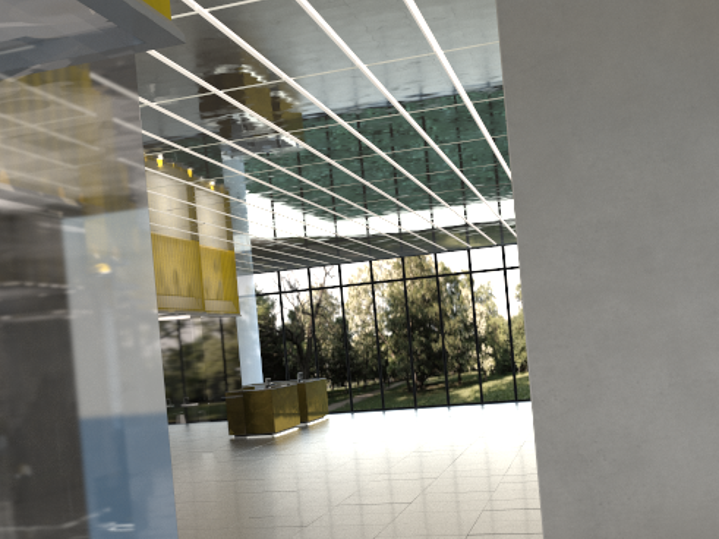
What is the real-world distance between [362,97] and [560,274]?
7.06 m

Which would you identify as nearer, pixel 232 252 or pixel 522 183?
pixel 522 183

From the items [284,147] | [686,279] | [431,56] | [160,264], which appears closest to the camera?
[686,279]

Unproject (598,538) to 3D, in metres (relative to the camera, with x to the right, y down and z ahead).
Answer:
(1.84, 2.17, 10.72)

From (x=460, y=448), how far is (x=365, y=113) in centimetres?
1408

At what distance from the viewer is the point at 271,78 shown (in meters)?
15.4

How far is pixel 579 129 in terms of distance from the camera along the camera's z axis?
1089 cm

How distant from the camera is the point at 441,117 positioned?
65.0ft

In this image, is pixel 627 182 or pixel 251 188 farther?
pixel 251 188

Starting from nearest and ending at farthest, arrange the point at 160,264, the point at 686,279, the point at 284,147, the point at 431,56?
1. the point at 686,279
2. the point at 431,56
3. the point at 284,147
4. the point at 160,264

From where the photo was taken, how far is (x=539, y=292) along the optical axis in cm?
1089

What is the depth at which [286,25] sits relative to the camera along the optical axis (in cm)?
1303

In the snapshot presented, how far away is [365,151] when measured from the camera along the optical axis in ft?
72.8

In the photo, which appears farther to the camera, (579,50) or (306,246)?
(306,246)

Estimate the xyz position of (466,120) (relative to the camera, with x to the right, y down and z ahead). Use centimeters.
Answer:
(151, -222, 2037)

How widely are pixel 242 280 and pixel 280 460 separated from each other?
1955 centimetres

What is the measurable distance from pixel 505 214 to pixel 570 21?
26.5 metres

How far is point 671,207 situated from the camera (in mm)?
10762

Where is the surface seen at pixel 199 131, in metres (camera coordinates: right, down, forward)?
(-2.26, -1.99, 18.19)

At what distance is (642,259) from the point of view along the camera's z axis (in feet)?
35.4

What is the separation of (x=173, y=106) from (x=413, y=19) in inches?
152

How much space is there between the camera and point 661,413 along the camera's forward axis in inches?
421

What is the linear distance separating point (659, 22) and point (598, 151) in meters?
1.05
